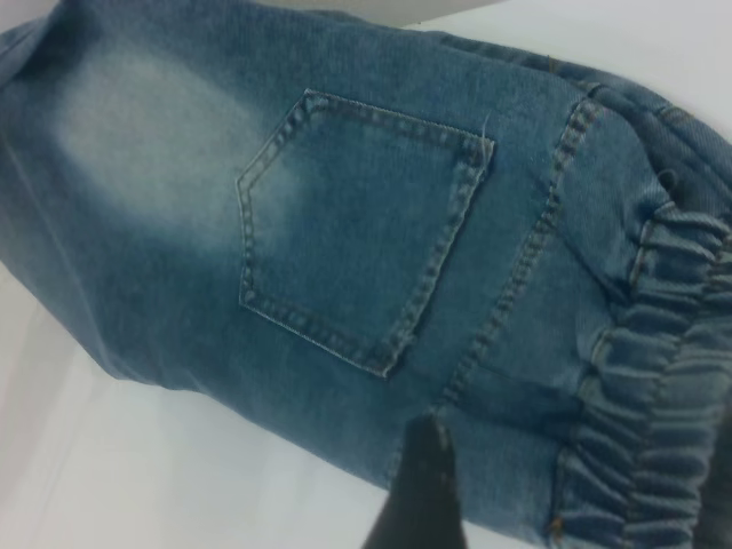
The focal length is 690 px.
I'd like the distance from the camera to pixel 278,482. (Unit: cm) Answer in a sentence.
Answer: The distance between the camera and pixel 278,482 comes out to 36.6 cm.
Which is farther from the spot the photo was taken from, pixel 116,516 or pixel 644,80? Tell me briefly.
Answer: For pixel 116,516 versus pixel 644,80, the deeper object is pixel 116,516.
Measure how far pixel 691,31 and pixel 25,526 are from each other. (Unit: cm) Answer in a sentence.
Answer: Pixel 25,526 lies at a distance from pixel 691,31 of about 49.9 cm.
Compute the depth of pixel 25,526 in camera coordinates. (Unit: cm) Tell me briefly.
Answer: Measured from the camera, pixel 25,526 is 47.7 cm away.
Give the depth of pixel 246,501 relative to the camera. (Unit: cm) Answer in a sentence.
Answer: The estimated depth of pixel 246,501 from the camera is 37.4 cm.
